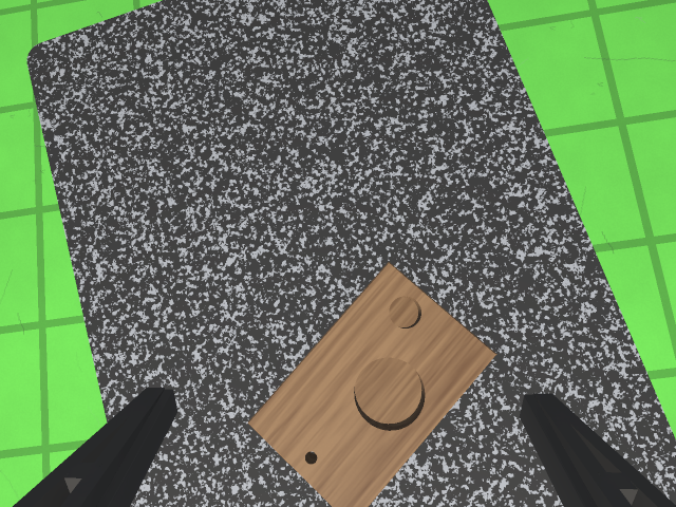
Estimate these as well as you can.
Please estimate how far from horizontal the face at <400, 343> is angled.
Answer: About 0°
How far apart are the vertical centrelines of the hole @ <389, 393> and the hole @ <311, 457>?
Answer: About 4.0 cm
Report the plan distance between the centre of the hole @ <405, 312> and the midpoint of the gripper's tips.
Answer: About 2.9 cm
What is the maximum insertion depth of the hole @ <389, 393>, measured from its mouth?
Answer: About 1.0 cm
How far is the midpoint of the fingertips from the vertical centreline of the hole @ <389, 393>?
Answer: About 1.8 cm
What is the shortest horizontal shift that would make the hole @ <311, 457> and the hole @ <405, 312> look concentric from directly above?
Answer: About 6.9 cm
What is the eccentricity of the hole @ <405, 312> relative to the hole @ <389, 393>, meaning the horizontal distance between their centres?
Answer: About 3.3 cm
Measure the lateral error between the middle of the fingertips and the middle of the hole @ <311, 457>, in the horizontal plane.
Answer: About 4.2 cm
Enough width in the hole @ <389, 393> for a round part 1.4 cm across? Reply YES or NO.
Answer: YES
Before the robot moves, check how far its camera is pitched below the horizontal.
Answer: About 81°
